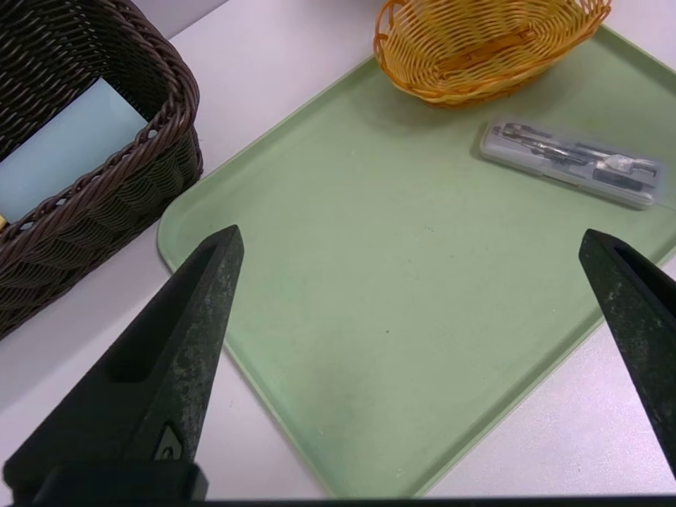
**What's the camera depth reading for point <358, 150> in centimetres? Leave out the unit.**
35.8

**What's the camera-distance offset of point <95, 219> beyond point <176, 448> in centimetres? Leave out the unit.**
22.6

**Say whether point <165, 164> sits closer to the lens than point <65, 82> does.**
Yes

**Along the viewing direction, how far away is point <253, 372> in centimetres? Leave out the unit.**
31.0

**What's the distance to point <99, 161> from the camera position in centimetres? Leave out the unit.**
30.3

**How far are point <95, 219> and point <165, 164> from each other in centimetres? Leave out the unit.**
5.7

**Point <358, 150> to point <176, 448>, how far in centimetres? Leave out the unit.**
30.4

